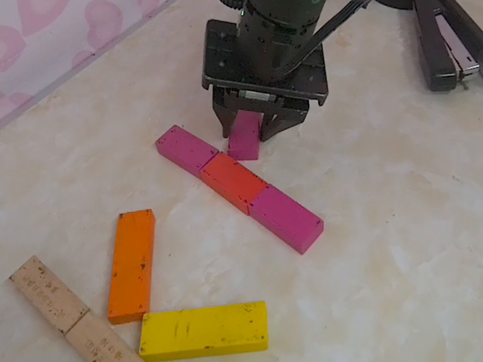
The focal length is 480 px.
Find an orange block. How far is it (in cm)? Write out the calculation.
Position in the image: (131, 267)
Edge pixels: (127, 322), (135, 211)
Size in pixels = sqrt((135 - 127)^2 + (322 - 211)^2) = 111 px
True size ≈ 8.7 cm
Depth = focal length * true size / size in pixels = 480 * 8.7 / 111 = 37.6 cm
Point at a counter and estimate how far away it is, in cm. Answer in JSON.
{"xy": [428, 348], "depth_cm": 33.6}
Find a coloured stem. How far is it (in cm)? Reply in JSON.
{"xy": [233, 182], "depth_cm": 42.8}
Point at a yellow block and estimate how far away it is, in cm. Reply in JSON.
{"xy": [202, 330], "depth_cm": 34.4}
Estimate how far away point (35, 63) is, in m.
0.566
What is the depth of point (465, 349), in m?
0.333
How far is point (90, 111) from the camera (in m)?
0.526
